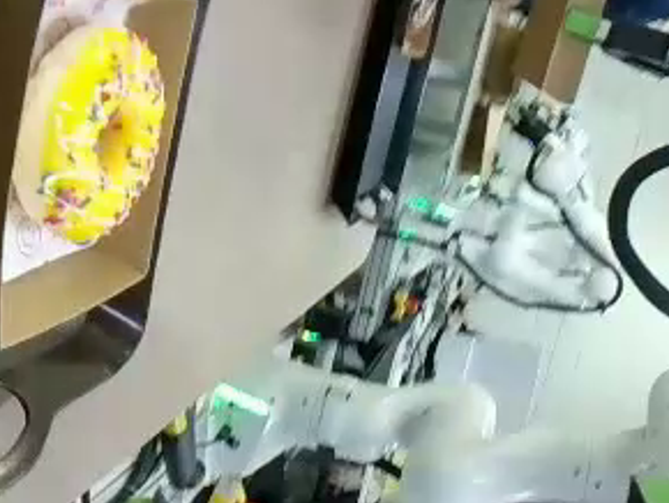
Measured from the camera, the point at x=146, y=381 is 22.3 inches away.
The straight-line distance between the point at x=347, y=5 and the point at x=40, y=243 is 21.4 inches.
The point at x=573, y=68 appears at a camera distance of 26.1 inches.
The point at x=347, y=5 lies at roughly 32.1 inches from the camera.
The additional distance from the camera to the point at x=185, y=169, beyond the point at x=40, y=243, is 7.7 inches.
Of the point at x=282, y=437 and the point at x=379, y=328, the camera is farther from the point at x=379, y=328.
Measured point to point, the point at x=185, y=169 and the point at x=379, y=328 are 96.2 inches apart.
